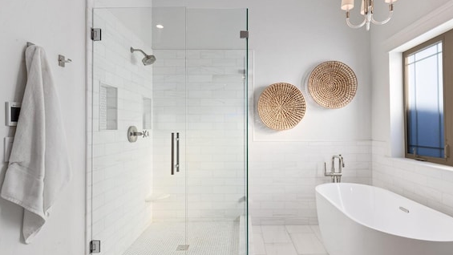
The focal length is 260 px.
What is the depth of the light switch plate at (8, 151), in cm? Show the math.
Endpoints: (8, 136), (7, 162)
Actual span ≈ 12.9 cm
Apparent span = √((8 - 7)² + (162 - 136)²) = 26 px
Distance from the camera = focal length · actual span / apparent span = 260 · 12.9 / 26 = 129.0 cm
